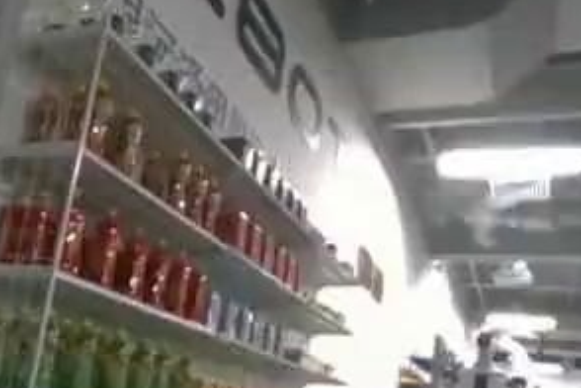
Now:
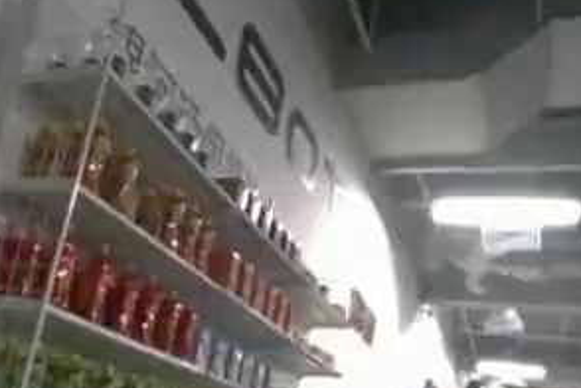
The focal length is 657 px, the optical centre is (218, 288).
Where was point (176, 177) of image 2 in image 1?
[181, 138]
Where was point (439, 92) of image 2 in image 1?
[444, 41]
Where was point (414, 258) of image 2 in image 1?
[421, 213]
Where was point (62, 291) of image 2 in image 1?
[71, 257]
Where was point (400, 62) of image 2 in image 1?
[403, 12]
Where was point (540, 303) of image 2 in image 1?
[549, 254]
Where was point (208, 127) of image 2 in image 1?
[210, 86]
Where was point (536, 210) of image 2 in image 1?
[545, 160]
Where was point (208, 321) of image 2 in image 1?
[218, 283]
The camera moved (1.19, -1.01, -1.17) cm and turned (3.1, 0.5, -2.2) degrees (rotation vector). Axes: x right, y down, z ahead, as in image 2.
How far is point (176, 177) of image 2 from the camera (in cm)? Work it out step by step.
Match in image 1: (181, 138)
Lens distortion: small
Without the rotation = (181, 138) rotated by (-3.1, -0.5, 2.2) degrees = (181, 174)
Disparity in x = 181 - 176 = 5 px, too small to triangulate
Depth ≈ 225.3 cm
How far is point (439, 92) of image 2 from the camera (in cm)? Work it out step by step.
Match in image 1: (444, 41)
Lens distortion: small
Without the rotation = (444, 41) rotated by (-3.1, -0.5, 2.2) degrees = (442, 90)
Disparity in x = 442 - 439 = 3 px, too small to triangulate
Depth ≈ 457.0 cm
